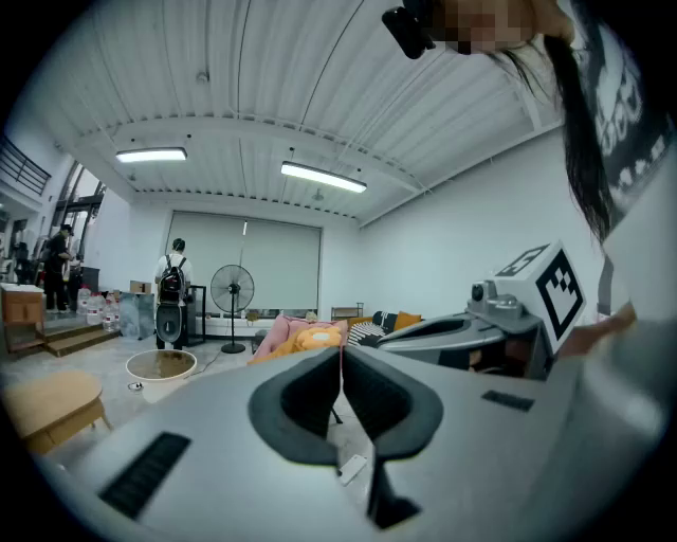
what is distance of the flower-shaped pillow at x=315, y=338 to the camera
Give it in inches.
38.3 in.

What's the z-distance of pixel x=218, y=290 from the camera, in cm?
225.3 cm.

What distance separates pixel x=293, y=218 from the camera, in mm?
3437 mm.

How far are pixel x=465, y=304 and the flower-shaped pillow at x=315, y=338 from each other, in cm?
190.5 cm.

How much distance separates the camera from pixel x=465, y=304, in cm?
166.5 cm.

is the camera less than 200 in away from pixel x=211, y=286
Yes.

